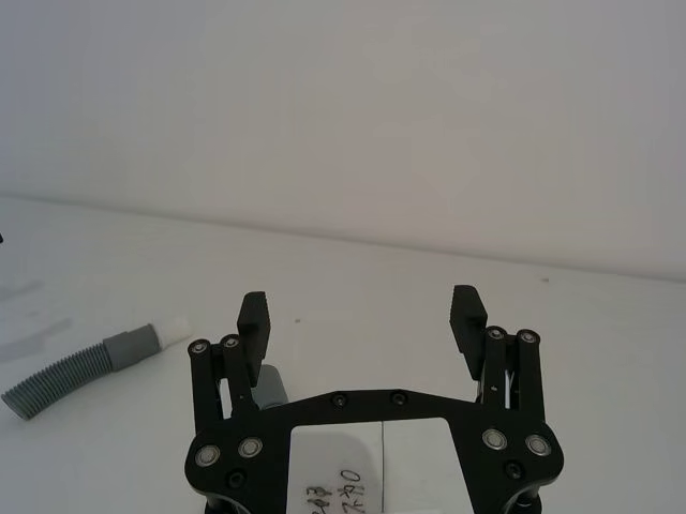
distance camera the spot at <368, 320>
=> 38.2 centimetres.
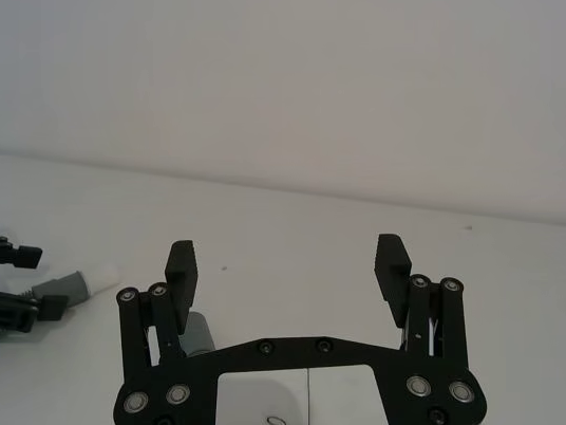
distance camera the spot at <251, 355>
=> 11.5 centimetres.
